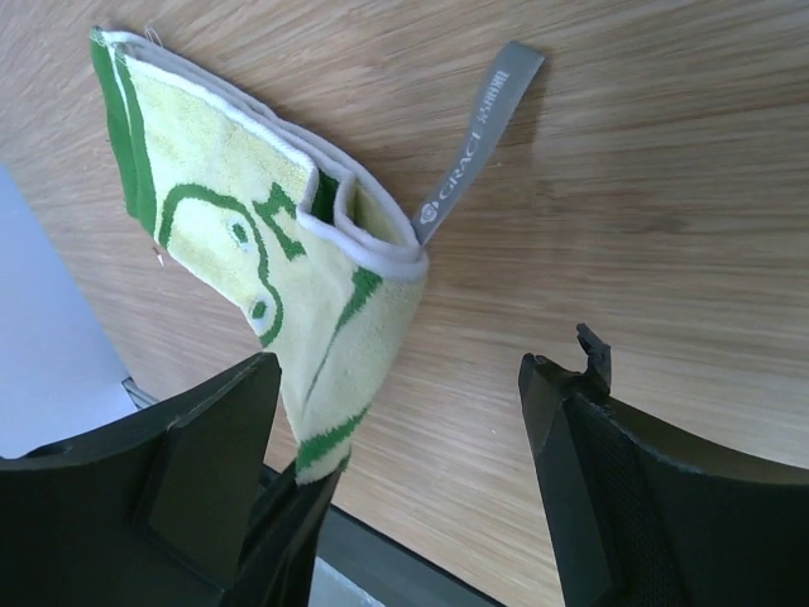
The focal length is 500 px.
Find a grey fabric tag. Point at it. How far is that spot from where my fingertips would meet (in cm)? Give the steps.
Where the fingertips would meet: pixel (397, 362), depth: about 14.9 cm
Grey fabric tag: pixel (470, 146), depth: about 14.7 cm
Forward = object depth - fingertip depth = 14.7 - 14.9 = -0.2 cm
Right of the fingertips: about 2.2 cm
Down from the fingertips: about -6.5 cm
Distance = sqrt(forward^2 + right^2 + down^2) = sqrt((-0.2)^2 + 2.2^2 + (-6.5)^2) = 6.9 cm
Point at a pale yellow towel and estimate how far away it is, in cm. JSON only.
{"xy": [215, 215], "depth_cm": 25.3}
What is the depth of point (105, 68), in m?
0.250
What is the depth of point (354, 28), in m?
0.161
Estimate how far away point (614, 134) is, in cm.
12.6
